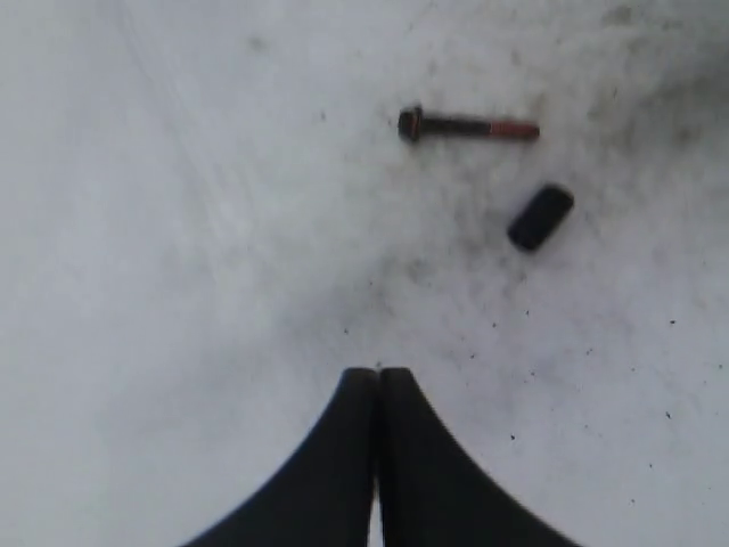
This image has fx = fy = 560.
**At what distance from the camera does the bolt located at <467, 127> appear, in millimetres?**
I'd estimate 294 mm.

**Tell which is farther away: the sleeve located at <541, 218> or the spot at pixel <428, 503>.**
Looks like the sleeve located at <541, 218>.

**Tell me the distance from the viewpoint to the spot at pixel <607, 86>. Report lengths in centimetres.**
The camera is 31.3 cm from the spot at pixel <607, 86>.

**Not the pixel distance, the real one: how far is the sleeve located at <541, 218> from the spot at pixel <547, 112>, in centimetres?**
6.6 cm

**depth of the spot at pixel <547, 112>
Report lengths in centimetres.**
Roughly 30.8 cm.

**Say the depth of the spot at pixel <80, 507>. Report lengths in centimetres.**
I'd say 25.0 cm.

